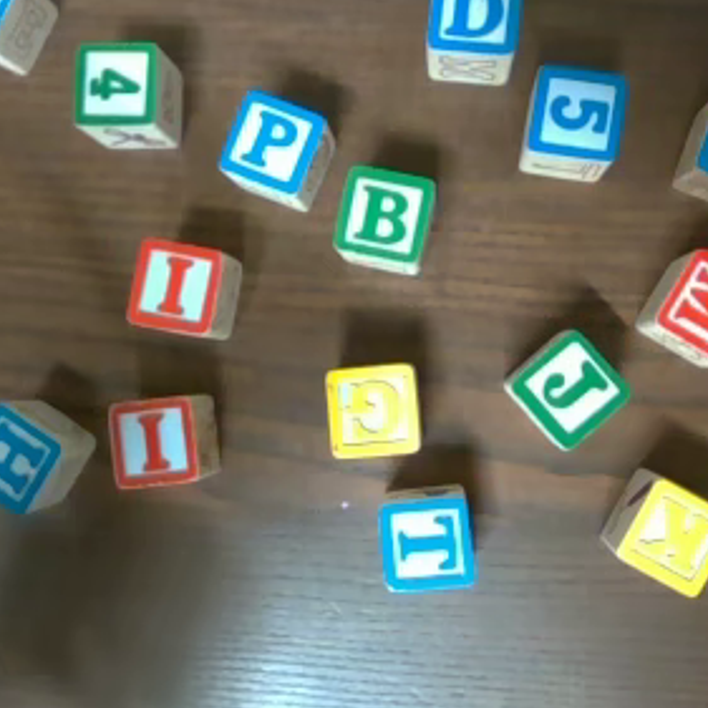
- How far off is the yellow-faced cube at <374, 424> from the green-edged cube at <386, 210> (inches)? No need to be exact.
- A string stretched from the green-edged cube at <386, 210> to the yellow-faced cube at <374, 424> would measure 3 inches.
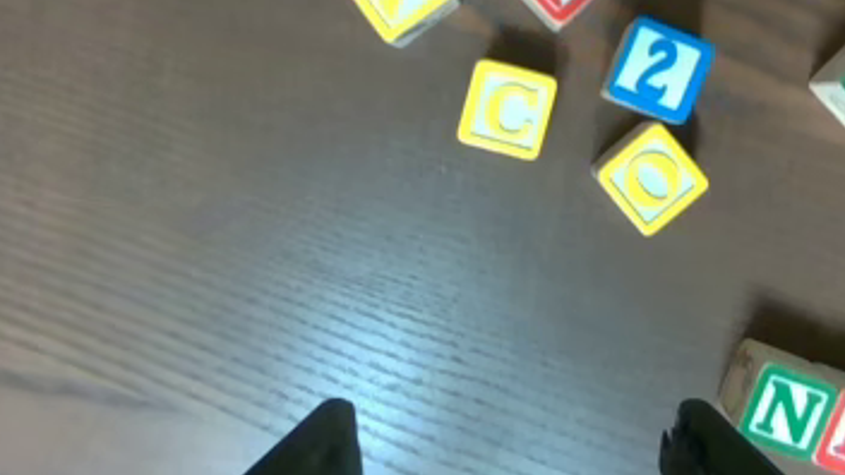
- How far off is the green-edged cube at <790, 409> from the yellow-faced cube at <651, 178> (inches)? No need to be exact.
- A string stretched from the yellow-faced cube at <651, 178> to the green-edged cube at <790, 409> would measure 4 inches.
